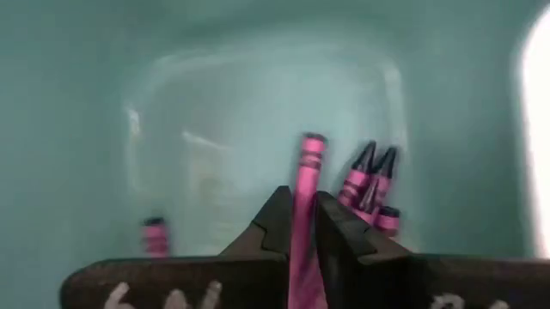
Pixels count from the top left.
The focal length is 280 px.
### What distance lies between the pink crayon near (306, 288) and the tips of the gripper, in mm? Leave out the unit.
32

